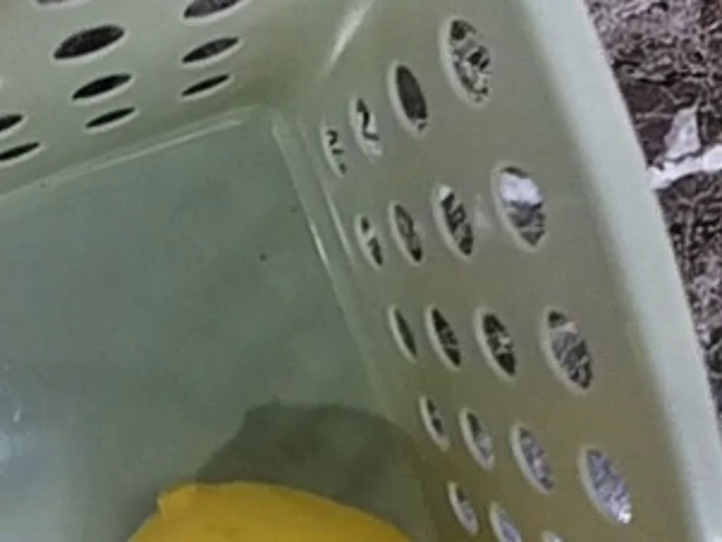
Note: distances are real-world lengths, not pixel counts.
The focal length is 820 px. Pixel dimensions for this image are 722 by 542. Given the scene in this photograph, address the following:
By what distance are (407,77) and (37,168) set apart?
6.5 cm

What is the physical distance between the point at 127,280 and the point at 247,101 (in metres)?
0.036

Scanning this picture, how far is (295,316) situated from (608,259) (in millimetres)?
81

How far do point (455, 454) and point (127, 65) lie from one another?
73mm

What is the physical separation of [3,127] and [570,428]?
77 millimetres

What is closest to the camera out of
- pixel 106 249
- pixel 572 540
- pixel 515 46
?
pixel 515 46

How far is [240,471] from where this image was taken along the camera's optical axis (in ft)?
0.452

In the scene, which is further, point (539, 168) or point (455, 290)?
point (455, 290)

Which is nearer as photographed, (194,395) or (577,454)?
(577,454)

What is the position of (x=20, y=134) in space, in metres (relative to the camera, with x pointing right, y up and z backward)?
(-0.045, 0.019, -0.103)

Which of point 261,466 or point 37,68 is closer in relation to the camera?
point 37,68

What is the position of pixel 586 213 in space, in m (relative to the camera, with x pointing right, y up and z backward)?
(0.019, 0.005, -0.068)

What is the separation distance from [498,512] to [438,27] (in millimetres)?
69

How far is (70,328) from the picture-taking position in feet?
0.430

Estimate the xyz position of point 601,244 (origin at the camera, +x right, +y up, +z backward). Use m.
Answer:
(0.020, 0.002, -0.067)

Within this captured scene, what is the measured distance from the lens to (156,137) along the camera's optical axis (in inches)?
5.26

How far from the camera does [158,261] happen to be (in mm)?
135

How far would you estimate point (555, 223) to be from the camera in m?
0.073

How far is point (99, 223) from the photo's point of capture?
133mm

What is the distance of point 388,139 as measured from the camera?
0.103 meters

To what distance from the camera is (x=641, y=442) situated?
71 mm

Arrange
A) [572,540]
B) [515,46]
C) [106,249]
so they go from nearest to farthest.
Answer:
[515,46], [572,540], [106,249]

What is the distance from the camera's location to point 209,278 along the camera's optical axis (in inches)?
5.40
